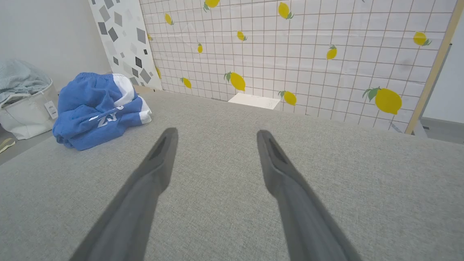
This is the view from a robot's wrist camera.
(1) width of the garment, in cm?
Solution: It's about 15.2 centimetres across.
